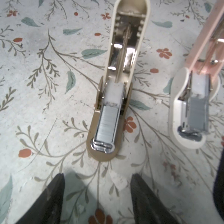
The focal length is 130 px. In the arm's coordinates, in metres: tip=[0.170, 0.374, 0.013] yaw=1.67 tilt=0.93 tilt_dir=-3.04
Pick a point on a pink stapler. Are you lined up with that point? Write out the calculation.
Pink stapler: at (197, 108)
Spot straight below the gripper: (96, 180)
Offset right in the image ≈ 0.082 m
Offset up in the image ≈ 0.048 m
Image right, in the arm's axes = (cos(yaw), sin(yaw)) = (cos(1.67), sin(1.67)) = (-0.099, 0.995)
Image up, in the arm's axes = (-sin(yaw), cos(yaw)) = (-0.995, -0.099)
Move = offset right · image right + offset up · image up = 0.082 · (-0.099, 0.995) + 0.048 · (-0.995, -0.099) = (-0.056, 0.077) m
Goal = tip + move = (0.170, 0.374) + (-0.056, 0.077) = (0.114, 0.451) m
Distance to move = √((-0.056)² + 0.077²) = 0.095 m
Lined up (within 0.02 m)? 0.095 ≥ 0.02, so no
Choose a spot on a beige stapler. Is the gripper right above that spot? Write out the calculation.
Beige stapler: at (108, 108)
Spot straight below the gripper: (96, 180)
Offset right in the image ≈ 0.010 m
Offset up in the image ≈ 0.048 m
Image right, in the arm's axes = (cos(yaw), sin(yaw)) = (cos(1.67), sin(1.67)) = (-0.099, 0.995)
Image up, in the arm's axes = (-sin(yaw), cos(yaw)) = (-0.995, -0.099)
Move = offset right · image right + offset up · image up = 0.010 · (-0.099, 0.995) + 0.048 · (-0.995, -0.099) = (-0.049, 0.005) m
Goal = tip + move = (0.170, 0.374) + (-0.049, 0.005) = (0.121, 0.379) m
Distance to move = √((-0.049)² + 0.005²) = 0.049 m
Lined up (within 0.02 m)? 0.049 ≥ 0.02, so no
